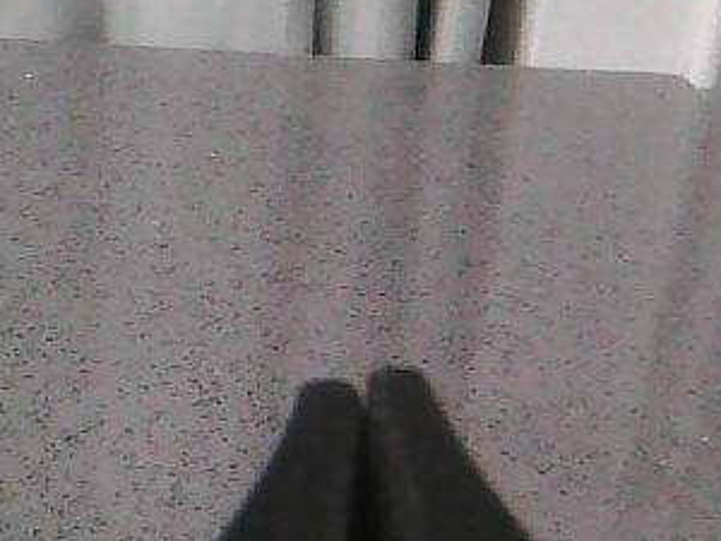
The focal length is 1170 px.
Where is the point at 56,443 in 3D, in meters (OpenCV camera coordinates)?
(-0.100, 0.056, 0.399)

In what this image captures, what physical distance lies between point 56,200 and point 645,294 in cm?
27.3

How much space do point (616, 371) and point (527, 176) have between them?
7.18 inches

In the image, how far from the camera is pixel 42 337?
0.45 m

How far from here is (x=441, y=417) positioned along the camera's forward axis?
106 millimetres

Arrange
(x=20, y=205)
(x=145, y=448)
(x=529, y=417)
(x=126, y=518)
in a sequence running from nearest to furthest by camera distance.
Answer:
(x=126, y=518)
(x=145, y=448)
(x=529, y=417)
(x=20, y=205)

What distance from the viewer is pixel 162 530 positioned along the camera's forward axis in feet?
1.21

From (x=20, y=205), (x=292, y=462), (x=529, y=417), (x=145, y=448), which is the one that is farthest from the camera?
(x=20, y=205)

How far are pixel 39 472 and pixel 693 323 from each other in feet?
0.91

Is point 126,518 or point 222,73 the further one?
point 222,73

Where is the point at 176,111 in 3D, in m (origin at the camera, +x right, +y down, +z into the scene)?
(-0.104, -0.090, 0.661)

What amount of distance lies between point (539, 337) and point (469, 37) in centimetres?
35.2

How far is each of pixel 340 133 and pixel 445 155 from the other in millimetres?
62

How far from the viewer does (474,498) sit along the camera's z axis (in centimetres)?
9.2

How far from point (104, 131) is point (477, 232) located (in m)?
0.21

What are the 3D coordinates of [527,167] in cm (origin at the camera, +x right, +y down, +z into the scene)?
(9.2, -5.7, 64.3)

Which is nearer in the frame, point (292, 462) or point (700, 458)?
point (292, 462)

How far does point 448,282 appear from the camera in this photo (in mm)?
520

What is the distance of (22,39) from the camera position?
0.74m

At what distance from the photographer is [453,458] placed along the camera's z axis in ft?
0.32

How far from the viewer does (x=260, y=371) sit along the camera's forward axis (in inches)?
17.54

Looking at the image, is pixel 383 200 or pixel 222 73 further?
pixel 222 73

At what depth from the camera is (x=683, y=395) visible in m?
0.46
